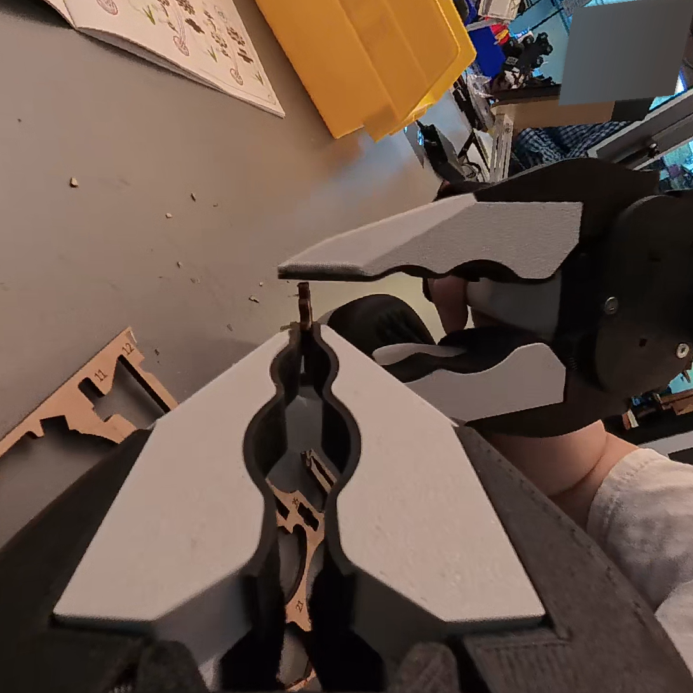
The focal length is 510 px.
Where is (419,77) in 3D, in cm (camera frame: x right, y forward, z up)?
(4.5, 35.5, 17.5)

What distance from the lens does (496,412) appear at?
0.605ft

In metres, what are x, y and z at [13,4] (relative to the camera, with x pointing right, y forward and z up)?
(-0.113, 0.173, 0.114)

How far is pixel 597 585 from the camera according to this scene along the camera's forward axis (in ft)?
0.225

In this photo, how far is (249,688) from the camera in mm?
137

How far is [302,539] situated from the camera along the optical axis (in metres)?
0.186

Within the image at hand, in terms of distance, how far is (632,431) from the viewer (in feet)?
2.481

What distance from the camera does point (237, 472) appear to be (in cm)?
8.4

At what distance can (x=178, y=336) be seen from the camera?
6.89 inches

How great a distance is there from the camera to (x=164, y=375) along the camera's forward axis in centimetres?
16.3

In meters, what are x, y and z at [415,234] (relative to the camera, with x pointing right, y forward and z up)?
(0.020, 0.161, 0.033)

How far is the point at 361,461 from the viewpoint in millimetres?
87
